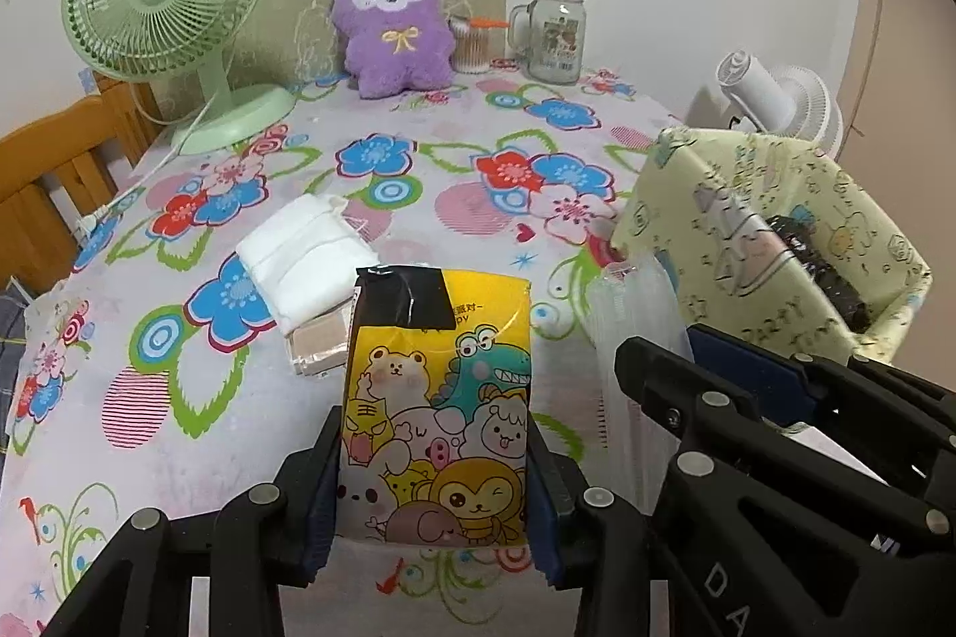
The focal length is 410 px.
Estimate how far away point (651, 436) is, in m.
0.118
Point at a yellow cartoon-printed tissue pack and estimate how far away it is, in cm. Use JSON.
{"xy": [431, 469], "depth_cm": 9.3}
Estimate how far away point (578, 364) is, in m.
0.205
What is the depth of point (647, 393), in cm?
9.7
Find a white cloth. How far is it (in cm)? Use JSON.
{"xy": [302, 258], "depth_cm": 23.2}
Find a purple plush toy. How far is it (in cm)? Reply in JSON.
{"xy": [387, 9], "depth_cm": 39.1}
